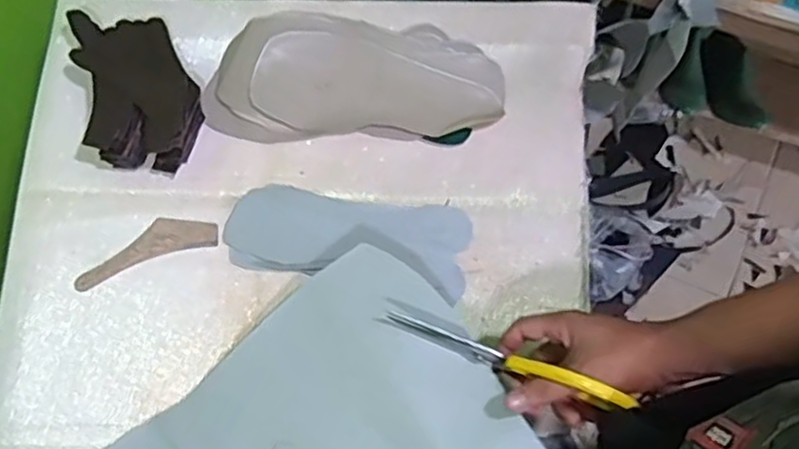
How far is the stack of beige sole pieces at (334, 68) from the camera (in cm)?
74.8
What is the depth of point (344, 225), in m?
0.72
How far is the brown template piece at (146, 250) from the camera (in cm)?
72.8
